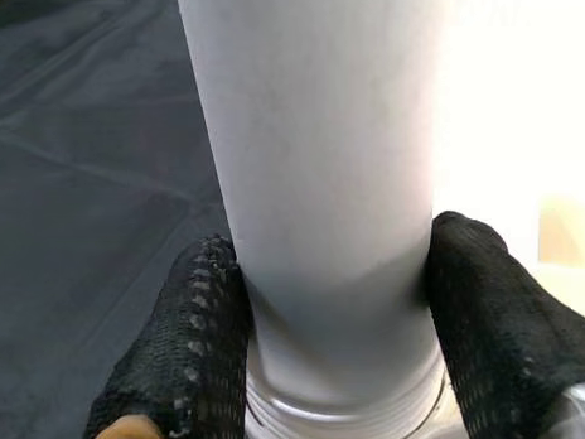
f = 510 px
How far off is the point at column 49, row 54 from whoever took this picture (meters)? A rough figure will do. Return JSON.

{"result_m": 0.32}

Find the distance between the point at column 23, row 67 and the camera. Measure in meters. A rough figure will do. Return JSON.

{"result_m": 0.30}

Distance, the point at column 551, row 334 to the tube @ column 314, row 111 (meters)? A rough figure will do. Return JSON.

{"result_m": 0.04}

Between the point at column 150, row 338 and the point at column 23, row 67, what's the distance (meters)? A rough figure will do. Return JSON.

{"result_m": 0.29}

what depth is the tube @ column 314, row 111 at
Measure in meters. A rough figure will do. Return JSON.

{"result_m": 0.06}

